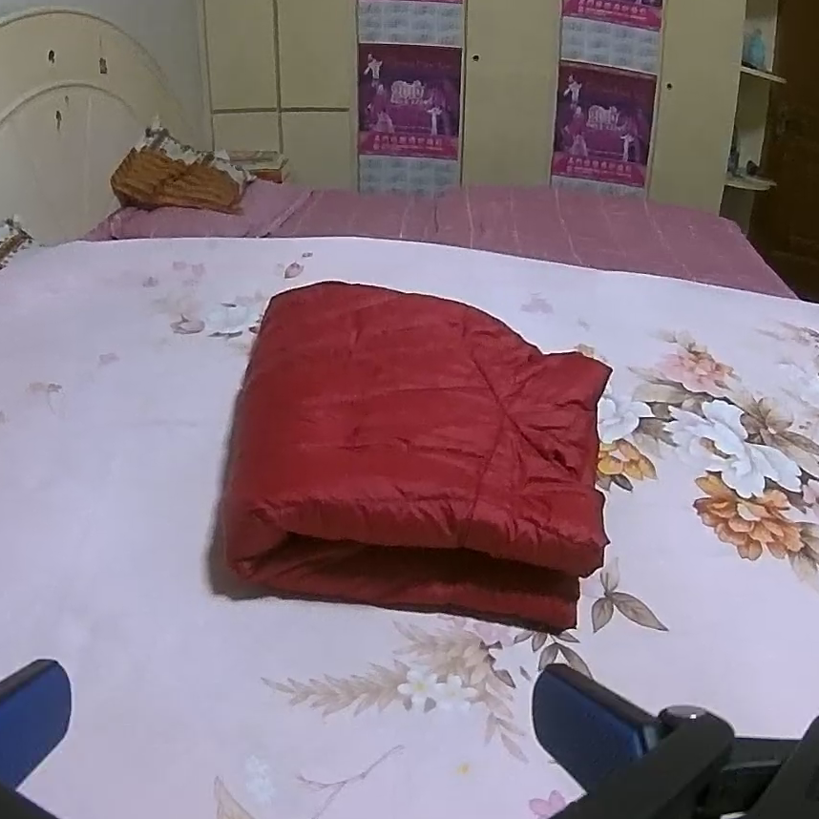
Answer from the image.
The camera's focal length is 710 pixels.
Prompt: Set the gripper width for the red quilted jacket: how wide is it? In cm, please. Round it.
Response: 25

Prompt: Need depth of the pink floral sheet seen at 11,492 from the camera. In cm, please. Round it.
Response: 50

Prompt: Can you tell how far the cream headboard seen at 22,116 is from the camera? In cm, please. Round it.
Response: 130

Prompt: Which is the far one, the pink blanket seen at 547,224 or the red quilted jacket?
Response: pink blanket

